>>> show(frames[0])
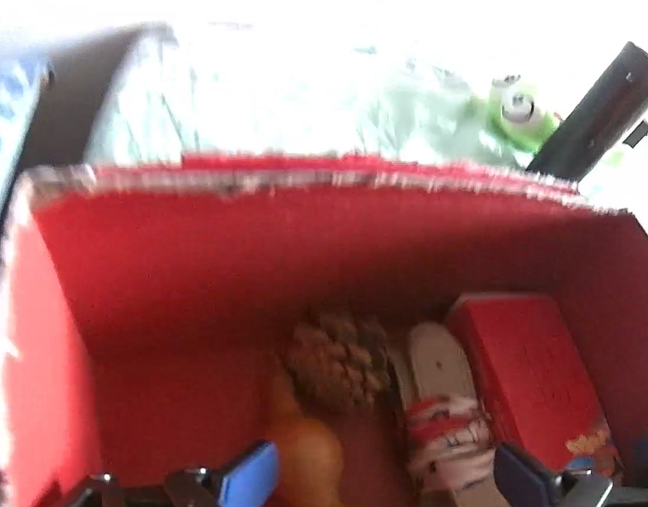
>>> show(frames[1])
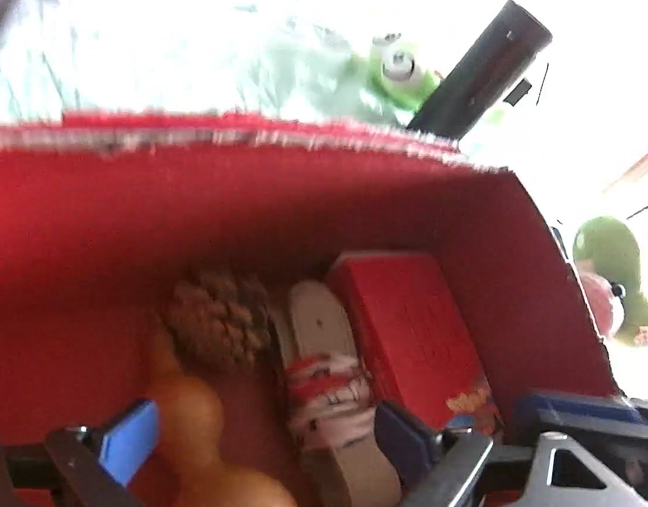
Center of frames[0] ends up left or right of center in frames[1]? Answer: left
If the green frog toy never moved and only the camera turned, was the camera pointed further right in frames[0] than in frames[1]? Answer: no
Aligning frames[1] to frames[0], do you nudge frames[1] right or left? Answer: right
